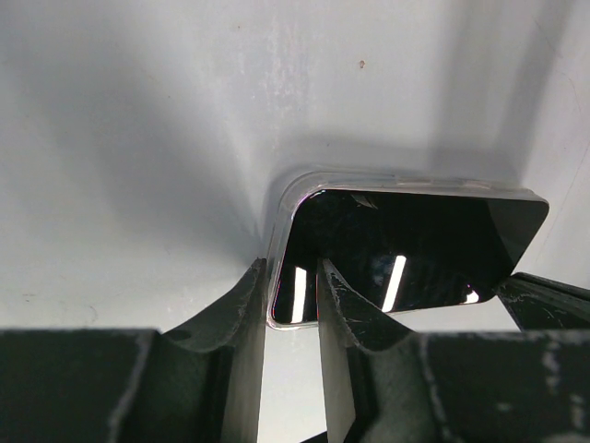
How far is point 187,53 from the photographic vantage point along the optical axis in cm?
10.4

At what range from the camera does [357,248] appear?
15.3 centimetres

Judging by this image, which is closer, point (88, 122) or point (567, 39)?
point (88, 122)

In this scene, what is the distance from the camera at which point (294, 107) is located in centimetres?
12.4

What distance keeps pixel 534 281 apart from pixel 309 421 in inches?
6.29

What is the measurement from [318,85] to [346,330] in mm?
85

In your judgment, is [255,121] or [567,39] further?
[567,39]

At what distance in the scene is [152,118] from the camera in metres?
0.108

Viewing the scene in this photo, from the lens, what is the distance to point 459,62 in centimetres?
14.2

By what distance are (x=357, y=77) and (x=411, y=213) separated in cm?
6.2

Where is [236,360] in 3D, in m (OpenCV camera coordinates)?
(-0.012, 0.028, 0.070)

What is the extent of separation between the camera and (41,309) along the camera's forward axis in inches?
4.84

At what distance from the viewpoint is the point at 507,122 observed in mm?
170

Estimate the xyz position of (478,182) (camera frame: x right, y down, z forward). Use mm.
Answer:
(93, -18, 180)

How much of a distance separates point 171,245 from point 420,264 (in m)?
0.116

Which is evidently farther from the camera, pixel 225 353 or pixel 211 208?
pixel 211 208

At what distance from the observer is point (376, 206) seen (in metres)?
0.145

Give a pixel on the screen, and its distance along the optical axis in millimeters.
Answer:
(406, 245), 163 millimeters
